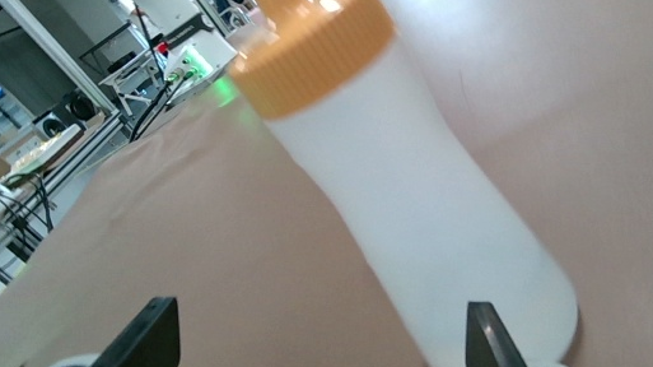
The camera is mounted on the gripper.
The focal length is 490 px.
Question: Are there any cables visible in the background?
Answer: Yes, dark cables can be seen in the upper left.

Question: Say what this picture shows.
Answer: It shows a close, tilted view of a white bottle with an orange lid on a plain tabletop, with gripper tips in front and lab-like equipment behind.

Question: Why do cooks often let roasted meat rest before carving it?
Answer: Resting helps the meat keep more of its juices when it is cut.

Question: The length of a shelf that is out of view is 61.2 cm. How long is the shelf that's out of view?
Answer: 61.2 cm

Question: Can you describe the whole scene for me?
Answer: A white bottle with an orange ribbed cap is on a smooth, brownish-pink surface, with two dark gripper tips at the bottom edge. In the upper left are metal frames, cables and equipment with a green glow. The view is tilted.

